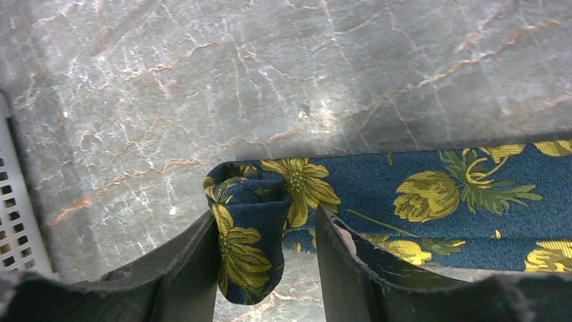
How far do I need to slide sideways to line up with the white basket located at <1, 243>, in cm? left: 19.7 cm
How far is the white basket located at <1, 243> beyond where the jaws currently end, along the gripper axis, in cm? ~2.7 cm
